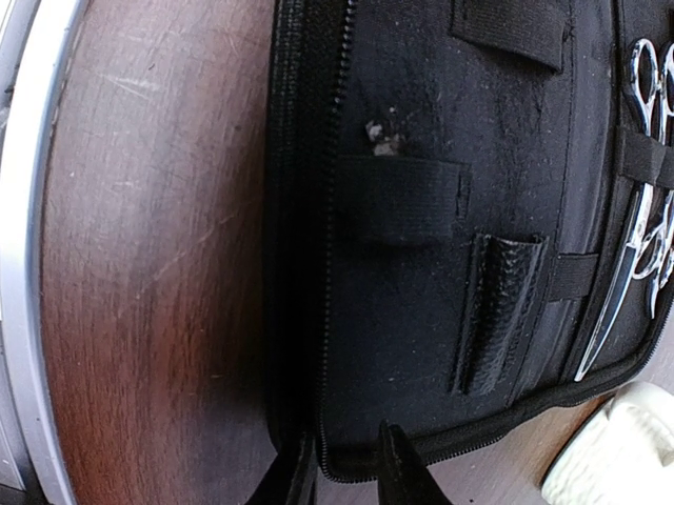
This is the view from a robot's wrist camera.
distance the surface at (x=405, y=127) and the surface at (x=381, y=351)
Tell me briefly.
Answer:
Best guess: 61mm.
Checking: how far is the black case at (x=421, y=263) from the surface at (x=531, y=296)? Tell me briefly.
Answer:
Estimated: 51mm.
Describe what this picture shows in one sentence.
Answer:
An open black zippered case with elastic loops and shiny metal scissors lies on a wooden surface, with dark gripper tips at the bottom edge and a white object at the lower right.
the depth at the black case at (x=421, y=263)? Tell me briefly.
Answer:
Estimated at 95mm.
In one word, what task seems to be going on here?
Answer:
Packing
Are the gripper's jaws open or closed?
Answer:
The gripper is open.
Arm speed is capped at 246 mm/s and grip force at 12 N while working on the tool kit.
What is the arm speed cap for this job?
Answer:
246 mm/s
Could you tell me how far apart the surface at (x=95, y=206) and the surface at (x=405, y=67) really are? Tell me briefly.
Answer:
Approximately 79mm.
